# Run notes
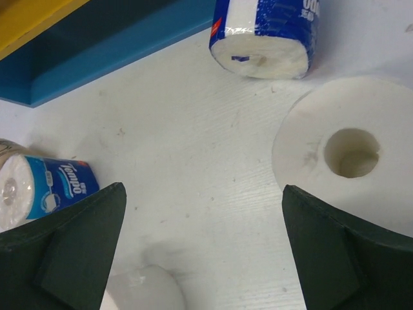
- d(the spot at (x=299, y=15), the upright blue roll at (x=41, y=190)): 38.1 cm
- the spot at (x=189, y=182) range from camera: 37.8 cm
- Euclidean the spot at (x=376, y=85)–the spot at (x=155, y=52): 34.5 cm
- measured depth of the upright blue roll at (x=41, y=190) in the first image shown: 38.5 cm
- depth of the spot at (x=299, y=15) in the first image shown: 24.4 cm
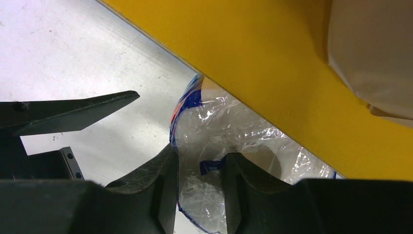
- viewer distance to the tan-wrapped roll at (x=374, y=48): 6.7 cm
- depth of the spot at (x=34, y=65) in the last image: 33.7 cm
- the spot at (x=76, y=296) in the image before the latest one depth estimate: 9.2 cm
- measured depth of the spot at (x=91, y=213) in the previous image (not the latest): 10.4 cm
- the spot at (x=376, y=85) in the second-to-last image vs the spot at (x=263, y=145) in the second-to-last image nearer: the spot at (x=376, y=85) in the second-to-last image
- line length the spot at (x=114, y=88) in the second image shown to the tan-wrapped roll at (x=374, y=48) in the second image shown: 35.2 cm
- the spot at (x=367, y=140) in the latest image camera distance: 9.7 cm
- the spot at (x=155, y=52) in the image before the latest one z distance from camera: 44.6 cm
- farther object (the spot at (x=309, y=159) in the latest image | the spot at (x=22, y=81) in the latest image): the spot at (x=22, y=81) in the latest image
